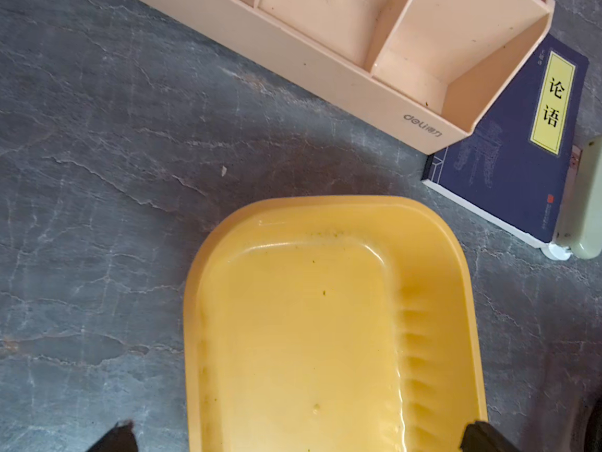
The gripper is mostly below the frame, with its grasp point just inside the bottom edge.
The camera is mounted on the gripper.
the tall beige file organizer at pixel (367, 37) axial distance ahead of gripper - 8 inches
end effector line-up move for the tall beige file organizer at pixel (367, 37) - 2 inches right / 4 inches up
